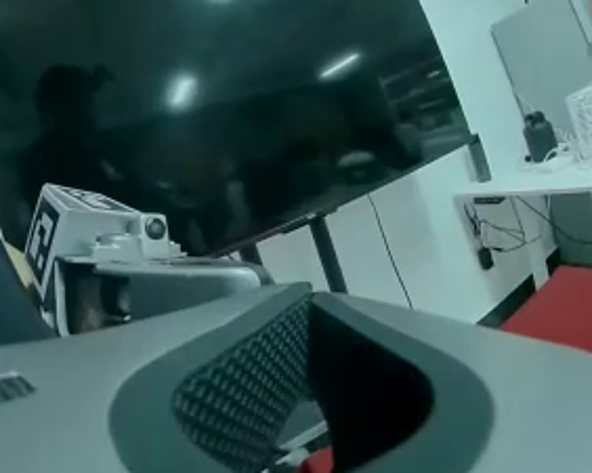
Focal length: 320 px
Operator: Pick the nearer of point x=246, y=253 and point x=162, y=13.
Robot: Point x=162, y=13
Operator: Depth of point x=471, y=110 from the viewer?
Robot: 52.9 in
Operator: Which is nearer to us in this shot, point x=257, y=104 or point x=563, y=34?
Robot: Point x=257, y=104
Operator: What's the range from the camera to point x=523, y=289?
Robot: 60.2 in
